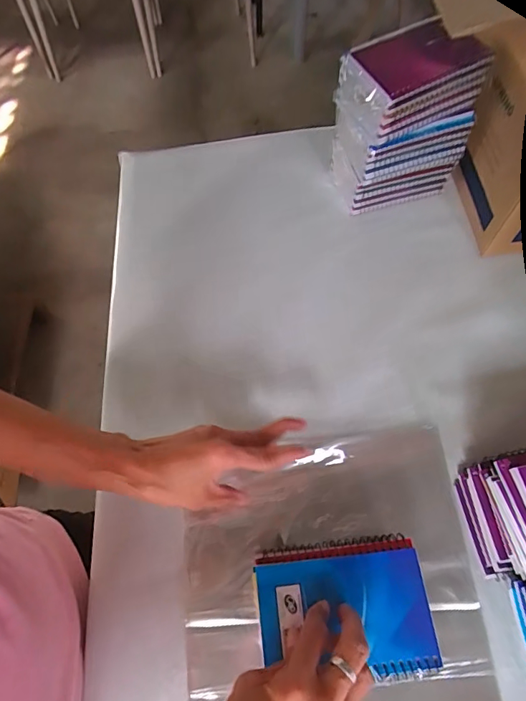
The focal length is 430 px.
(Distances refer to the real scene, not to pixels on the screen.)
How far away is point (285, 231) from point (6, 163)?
1.898m

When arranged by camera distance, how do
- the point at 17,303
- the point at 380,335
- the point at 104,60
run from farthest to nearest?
the point at 104,60
the point at 17,303
the point at 380,335

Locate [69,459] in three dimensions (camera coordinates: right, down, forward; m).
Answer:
(-0.144, 0.081, 0.318)

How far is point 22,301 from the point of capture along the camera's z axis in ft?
4.840

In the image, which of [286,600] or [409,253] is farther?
[409,253]

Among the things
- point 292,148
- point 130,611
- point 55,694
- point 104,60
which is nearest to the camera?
point 55,694

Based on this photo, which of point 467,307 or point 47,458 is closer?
point 47,458

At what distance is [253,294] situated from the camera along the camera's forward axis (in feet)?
1.823

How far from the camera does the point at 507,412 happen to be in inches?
18.47

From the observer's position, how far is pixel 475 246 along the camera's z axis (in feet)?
1.841

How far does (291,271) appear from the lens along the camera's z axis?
1.907 ft

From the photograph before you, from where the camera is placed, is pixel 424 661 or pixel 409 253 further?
pixel 409 253

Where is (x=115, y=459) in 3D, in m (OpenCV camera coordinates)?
(-0.114, 0.084, 0.331)

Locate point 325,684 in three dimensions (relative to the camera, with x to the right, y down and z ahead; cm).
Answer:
(3.8, 20.3, 26.0)

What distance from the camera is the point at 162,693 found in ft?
1.165

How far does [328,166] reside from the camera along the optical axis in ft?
2.097

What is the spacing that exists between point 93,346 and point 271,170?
3.114 ft

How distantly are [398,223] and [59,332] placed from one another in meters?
1.212

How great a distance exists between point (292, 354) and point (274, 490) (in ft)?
0.512

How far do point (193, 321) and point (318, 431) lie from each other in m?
0.202

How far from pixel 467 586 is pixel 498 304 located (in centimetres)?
32.7

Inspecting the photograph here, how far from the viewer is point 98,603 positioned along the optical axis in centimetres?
39.4

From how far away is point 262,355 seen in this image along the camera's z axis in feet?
1.657
